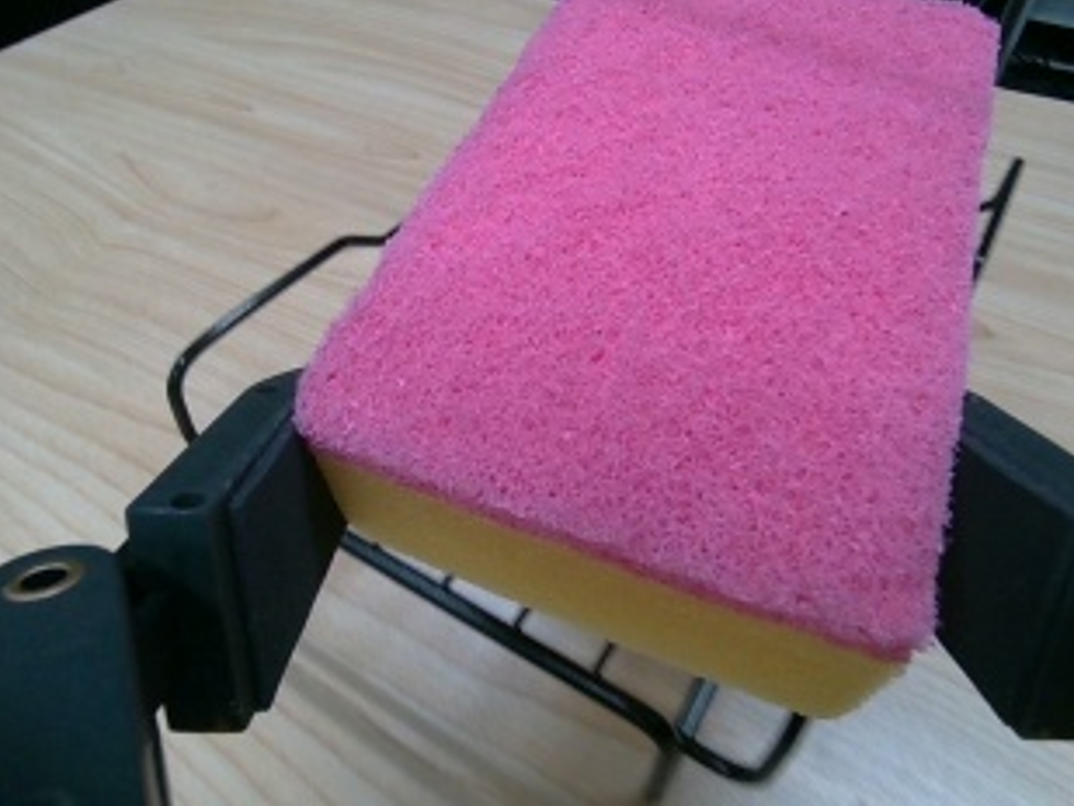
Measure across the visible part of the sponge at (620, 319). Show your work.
True size ≈ 6.7 cm
Endpoints: (365, 288), (966, 363)
Size in the image = √((966 - 365)² + (363 - 288)²) = 606 px
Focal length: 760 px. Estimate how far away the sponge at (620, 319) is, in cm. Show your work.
Distance = focal length · true size / size in the image = 760 · 6.7 / 606 = 8.4 cm
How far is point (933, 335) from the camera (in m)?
0.08
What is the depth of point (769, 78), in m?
0.11
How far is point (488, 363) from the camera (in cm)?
8.1
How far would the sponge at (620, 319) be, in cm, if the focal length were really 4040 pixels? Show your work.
Distance = focal length · true size / size in the image = 4040 · 6.7 / 606 = 44.7 cm
